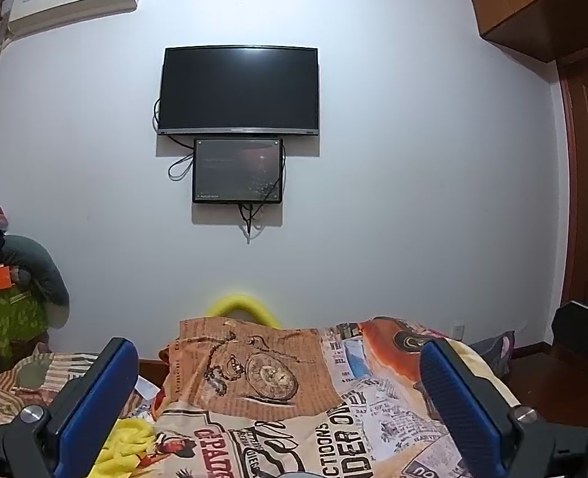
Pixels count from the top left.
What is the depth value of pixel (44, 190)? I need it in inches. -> Looks like 55.4 in.
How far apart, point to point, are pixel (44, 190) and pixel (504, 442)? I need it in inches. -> That's roughly 75.1 in.
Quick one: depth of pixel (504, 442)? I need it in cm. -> Maybe 6.9 cm.
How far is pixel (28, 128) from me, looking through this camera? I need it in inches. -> Approximately 53.5 in.
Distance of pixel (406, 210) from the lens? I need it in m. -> 1.664 m from the camera.
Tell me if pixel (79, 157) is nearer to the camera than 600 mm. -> no
